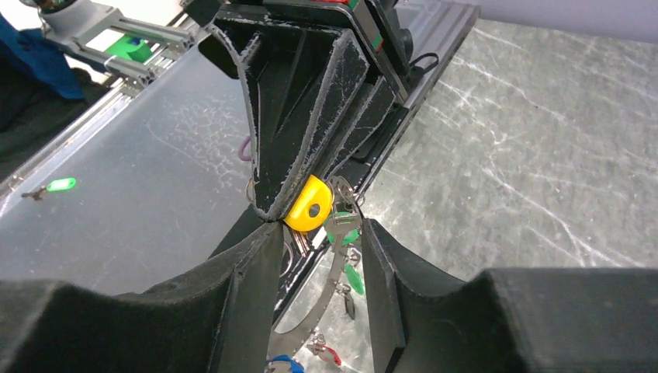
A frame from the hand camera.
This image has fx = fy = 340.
1. depth of the spot at column 129, row 118 relative to the spot at column 581, row 72, how much more
Tell me briefly.
14.4 cm.
2. Give the 3D distance separating the spot at column 636, row 128 and the spot at column 30, row 74. Tell me briefly.
Estimated: 115.4 cm.
3. The spot at column 129, row 118 and the spot at column 434, row 15: distance? Tell me briefly.
I'd say 59.4 cm.
